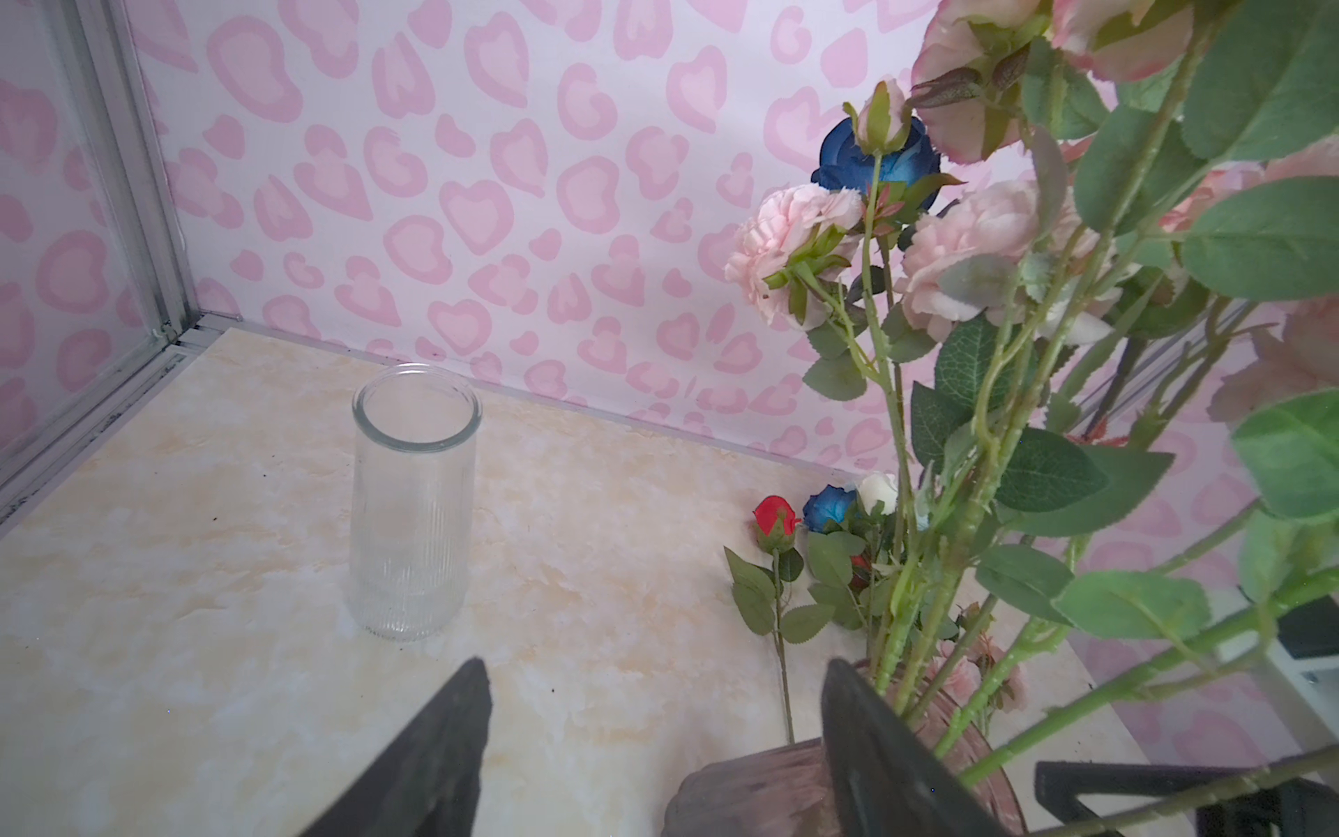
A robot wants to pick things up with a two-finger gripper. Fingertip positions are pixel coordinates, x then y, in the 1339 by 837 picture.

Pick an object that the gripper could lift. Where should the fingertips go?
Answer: [[331, 447], [492, 451]]

